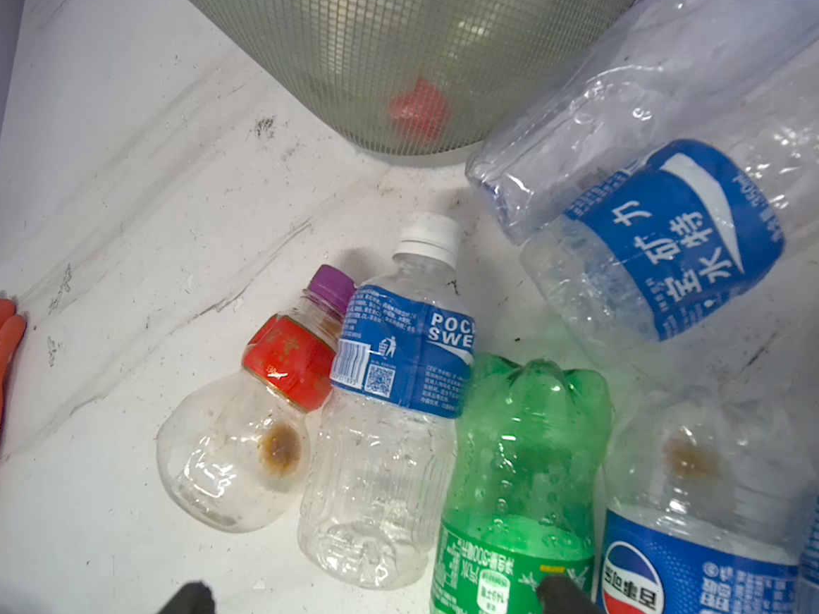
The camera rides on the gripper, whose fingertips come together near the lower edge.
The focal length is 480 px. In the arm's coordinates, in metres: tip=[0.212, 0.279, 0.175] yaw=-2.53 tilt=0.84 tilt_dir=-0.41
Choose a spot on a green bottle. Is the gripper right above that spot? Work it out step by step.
Green bottle: at (517, 522)
Where the gripper would land: (499, 526)
Error right in the image ~ 0.006 m
Error up in the image ~ 0.002 m
Image right, in the arm's axes = (cos(yaw), sin(yaw)) = (cos(-2.53), sin(-2.53)) = (-0.819, -0.574)
Image up, in the arm's axes = (-sin(yaw), cos(yaw)) = (0.574, -0.819)
Move = error right * image right + error up * image up = 0.006 * (-0.819, -0.574) + 0.002 * (0.574, -0.819) = (-0.004, -0.005) m
Goal = tip + move = (0.212, 0.279) + (-0.004, -0.005) = (0.208, 0.274) m
Length of the move = sqrt((-0.004)**2 + (-0.005)**2) = 0.006 m
Lined up (within 0.02 m)? 0.006 < 0.02, so yes
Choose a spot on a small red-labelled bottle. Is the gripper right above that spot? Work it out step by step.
Small red-labelled bottle: at (231, 437)
Where the gripper would land: (499, 526)
Error right in the image ~ -0.124 m
Error up in the image ~ 0.032 m
Image right, in the arm's axes = (cos(yaw), sin(yaw)) = (cos(-2.53), sin(-2.53)) = (-0.819, -0.574)
Image up, in the arm's axes = (-sin(yaw), cos(yaw)) = (0.574, -0.819)
Move = error right * image right + error up * image up = -0.124 * (-0.819, -0.574) + 0.032 * (0.574, -0.819) = (0.120, 0.045) m
Goal = tip + move = (0.212, 0.279) + (0.120, 0.045) = (0.332, 0.324) m
Length of the move = sqrt(0.120**2 + 0.045**2) = 0.128 m
Lined up (within 0.02 m)? 0.128 >= 0.02, so no
